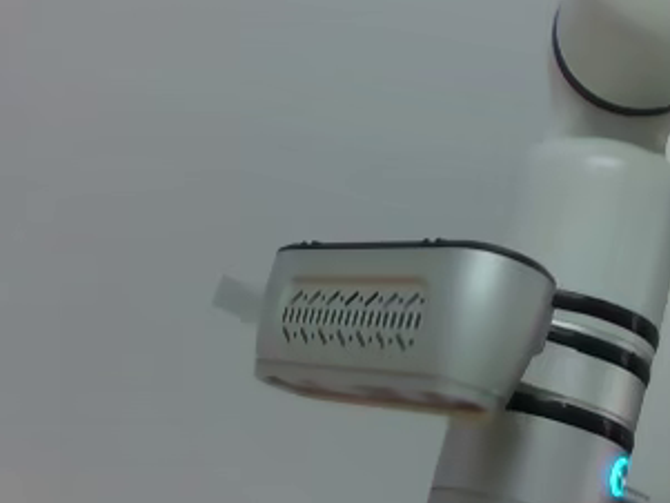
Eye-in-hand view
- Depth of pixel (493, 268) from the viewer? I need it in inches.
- Approx. 17.0 inches
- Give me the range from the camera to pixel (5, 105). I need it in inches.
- Approx. 33.6 inches
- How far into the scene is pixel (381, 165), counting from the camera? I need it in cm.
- Approx. 82.5 centimeters
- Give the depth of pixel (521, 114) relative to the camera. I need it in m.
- Approx. 0.817 meters
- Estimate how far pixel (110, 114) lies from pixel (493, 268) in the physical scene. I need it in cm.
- Approx. 46.4 centimeters
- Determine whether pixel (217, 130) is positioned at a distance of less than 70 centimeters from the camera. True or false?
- False
